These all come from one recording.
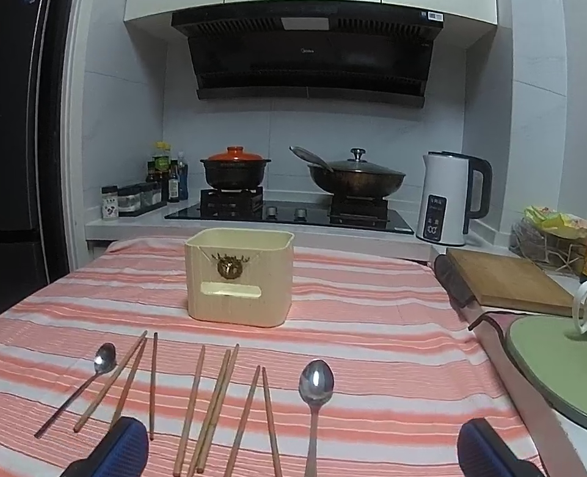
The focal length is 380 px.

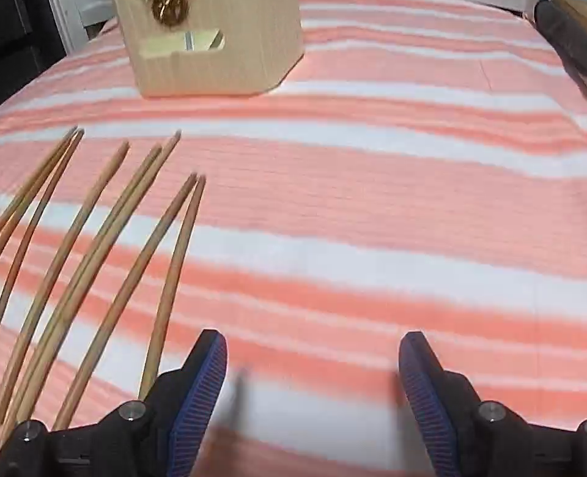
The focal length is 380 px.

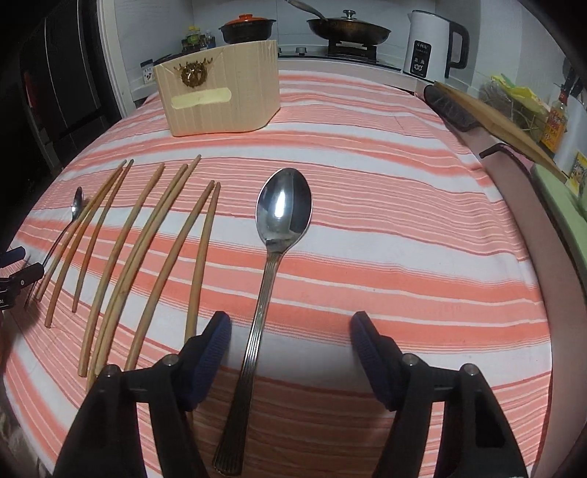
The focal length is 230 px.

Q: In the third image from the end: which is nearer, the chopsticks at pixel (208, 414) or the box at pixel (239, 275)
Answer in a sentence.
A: The chopsticks are closer to the camera.
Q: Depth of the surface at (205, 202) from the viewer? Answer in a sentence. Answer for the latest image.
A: I'd say 0.184 m.
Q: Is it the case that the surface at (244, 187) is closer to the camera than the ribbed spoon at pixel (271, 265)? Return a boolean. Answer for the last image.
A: false
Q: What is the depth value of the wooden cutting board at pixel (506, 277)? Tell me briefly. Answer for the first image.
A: 0.624 m, roughly.
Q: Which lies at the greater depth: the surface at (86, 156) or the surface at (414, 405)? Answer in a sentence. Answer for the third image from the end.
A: The surface at (86, 156) is farther.
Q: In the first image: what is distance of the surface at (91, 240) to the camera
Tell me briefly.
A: Looks like 1.080 m.
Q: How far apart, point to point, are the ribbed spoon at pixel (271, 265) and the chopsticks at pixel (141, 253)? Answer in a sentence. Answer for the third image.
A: My estimate is 0.106 m.
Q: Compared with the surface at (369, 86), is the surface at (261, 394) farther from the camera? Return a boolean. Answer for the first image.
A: false
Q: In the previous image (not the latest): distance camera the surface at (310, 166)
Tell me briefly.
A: Somewhere near 0.239 m.
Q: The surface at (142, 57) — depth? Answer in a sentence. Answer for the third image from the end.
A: The depth is 1.291 m.
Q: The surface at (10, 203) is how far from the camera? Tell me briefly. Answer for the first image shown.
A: About 1.039 m from the camera.
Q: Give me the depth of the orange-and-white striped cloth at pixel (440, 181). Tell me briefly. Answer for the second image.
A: Depth: 0.215 m.
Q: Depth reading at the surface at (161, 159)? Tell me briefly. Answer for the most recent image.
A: 0.240 m from the camera.
